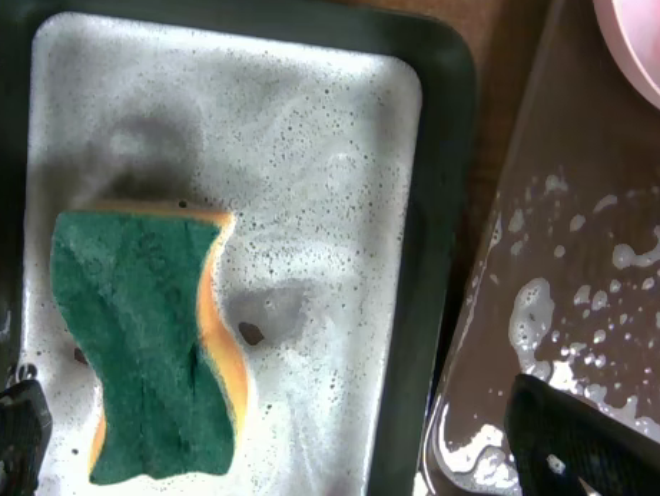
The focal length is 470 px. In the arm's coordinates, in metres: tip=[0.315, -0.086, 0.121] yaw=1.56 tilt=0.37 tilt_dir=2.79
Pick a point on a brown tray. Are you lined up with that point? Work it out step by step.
Brown tray: pixel (596, 267)
Going straight down, the gripper lands at: (245, 279)
Offset right in the picture ≈ 0.188 m
Offset up in the picture ≈ 0.002 m
Picture right, in the arm's axes = (cos(yaw), sin(yaw)) = (cos(1.56), sin(1.56)) = (0.011, 1.000)
Picture up, in the arm's axes = (-sin(yaw), cos(yaw)) = (-1.000, 0.011)
Move = offset right × picture right + offset up × picture up = 0.188 × (0.011, 1.000) + 0.002 × (-1.000, 0.011) = (0.000, 0.188) m
Goal = tip + move = (0.315, -0.086) + (0.000, 0.188) = (0.315, 0.102) m
Length of the move = √(0.000² + 0.188²) = 0.188 m
Lined up (within 0.02 m)? 0.188 ≥ 0.02, so no
